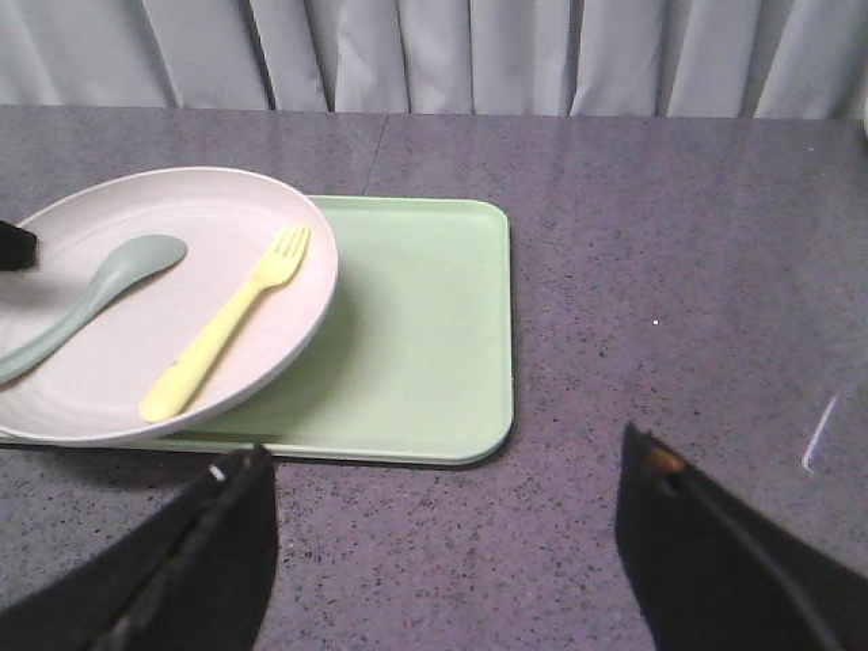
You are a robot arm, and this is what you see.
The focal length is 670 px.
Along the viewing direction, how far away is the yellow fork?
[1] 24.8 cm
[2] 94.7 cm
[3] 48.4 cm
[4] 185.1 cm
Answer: [3] 48.4 cm
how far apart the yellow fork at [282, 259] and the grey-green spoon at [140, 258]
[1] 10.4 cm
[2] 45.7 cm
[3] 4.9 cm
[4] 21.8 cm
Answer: [1] 10.4 cm
